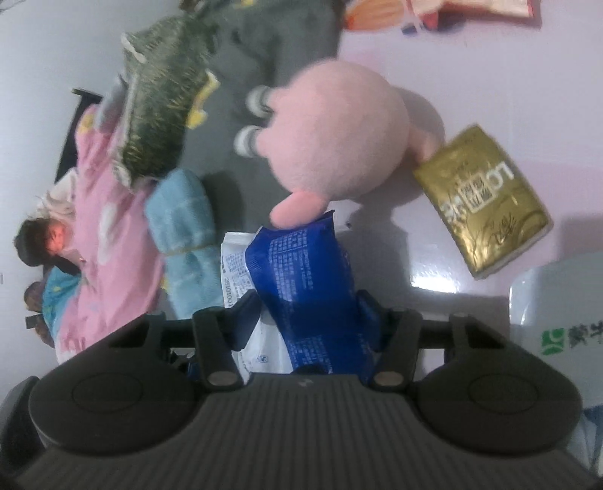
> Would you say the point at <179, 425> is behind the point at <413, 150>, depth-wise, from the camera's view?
no
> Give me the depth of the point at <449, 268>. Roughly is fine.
16 centimeters
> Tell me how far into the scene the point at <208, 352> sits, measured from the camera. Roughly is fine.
7 centimeters
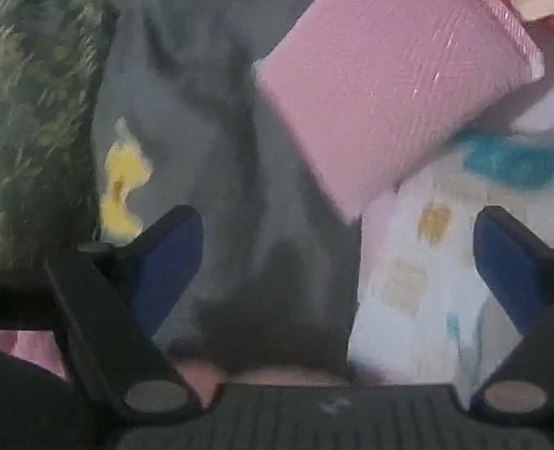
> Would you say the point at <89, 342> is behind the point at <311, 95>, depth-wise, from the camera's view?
no
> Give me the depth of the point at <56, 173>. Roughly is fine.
44 centimeters
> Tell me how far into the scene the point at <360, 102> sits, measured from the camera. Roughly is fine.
25 centimeters
